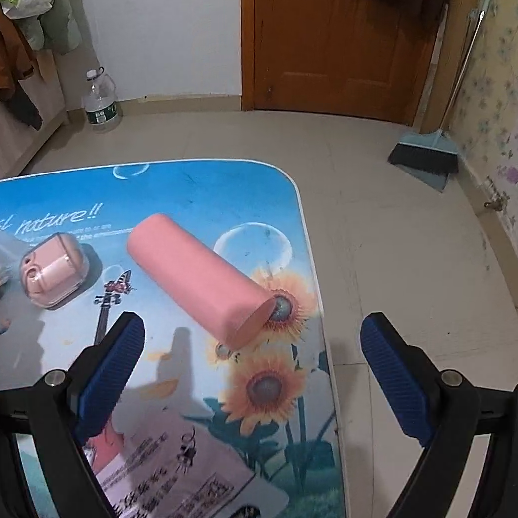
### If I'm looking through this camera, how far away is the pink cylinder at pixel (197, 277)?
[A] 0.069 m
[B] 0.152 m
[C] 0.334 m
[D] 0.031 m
[B] 0.152 m

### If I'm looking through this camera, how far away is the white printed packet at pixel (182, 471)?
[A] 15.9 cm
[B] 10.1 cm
[B] 10.1 cm

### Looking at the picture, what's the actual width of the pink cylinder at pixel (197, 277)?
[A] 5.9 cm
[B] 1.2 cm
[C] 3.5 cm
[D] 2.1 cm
[C] 3.5 cm

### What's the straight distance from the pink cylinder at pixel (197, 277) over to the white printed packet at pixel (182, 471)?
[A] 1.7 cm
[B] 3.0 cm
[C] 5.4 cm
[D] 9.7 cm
[D] 9.7 cm

